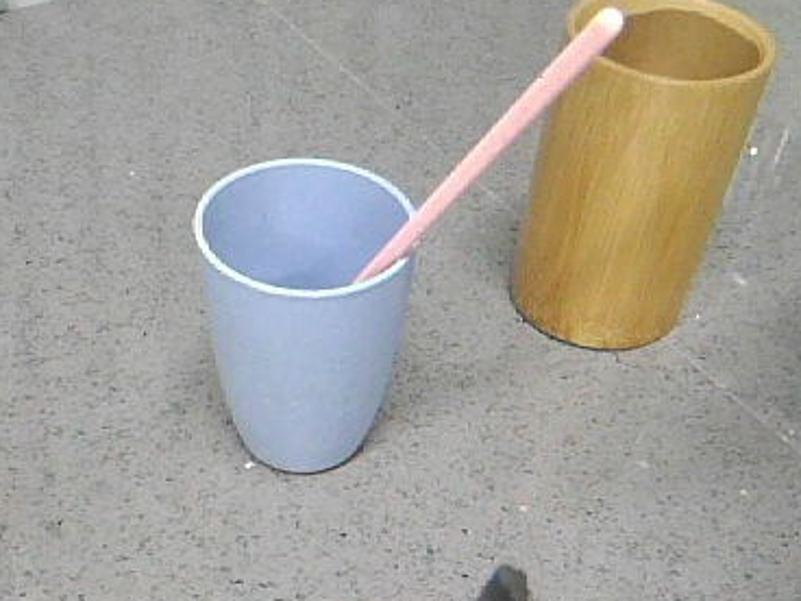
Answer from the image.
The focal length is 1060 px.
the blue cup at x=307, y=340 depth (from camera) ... 363 mm.
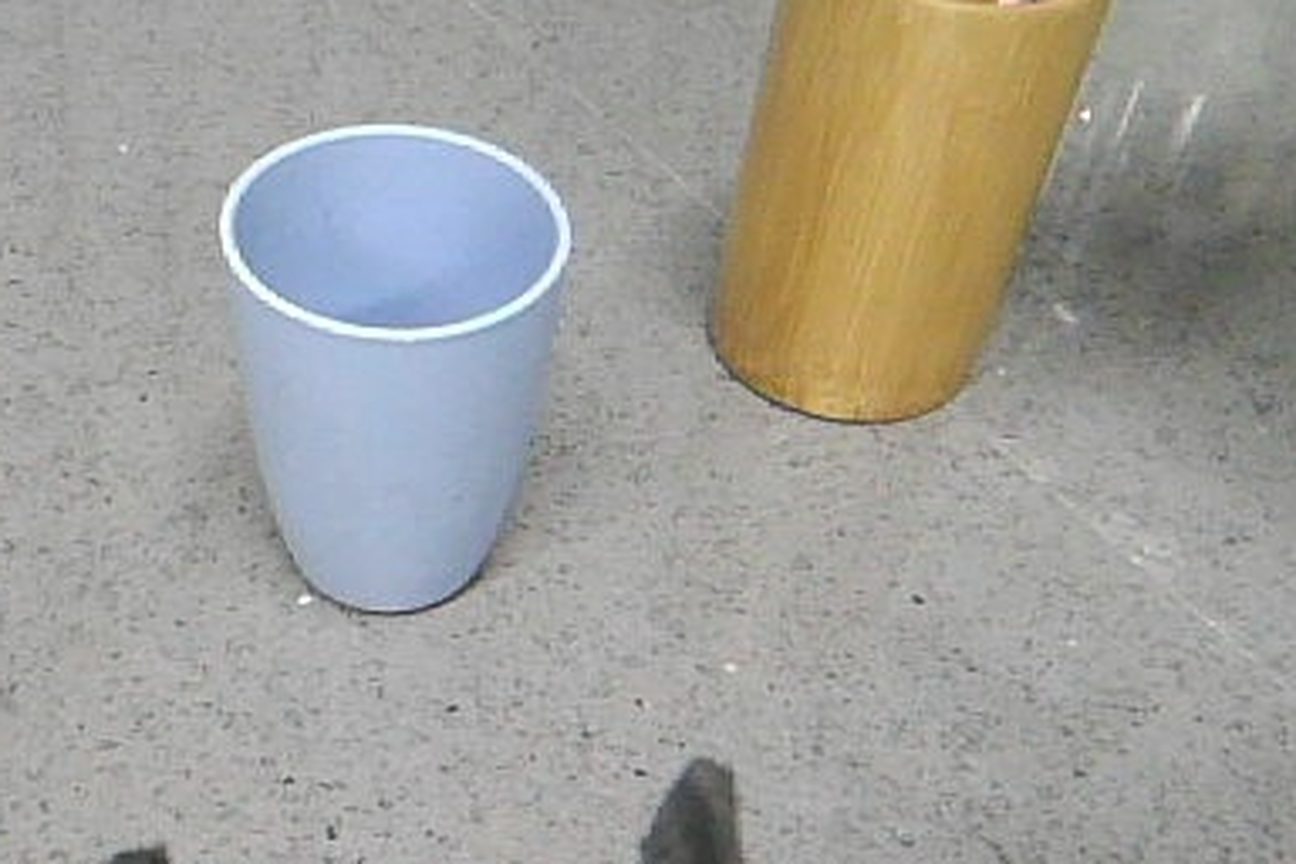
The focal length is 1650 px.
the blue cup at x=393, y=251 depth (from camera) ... 415 mm.
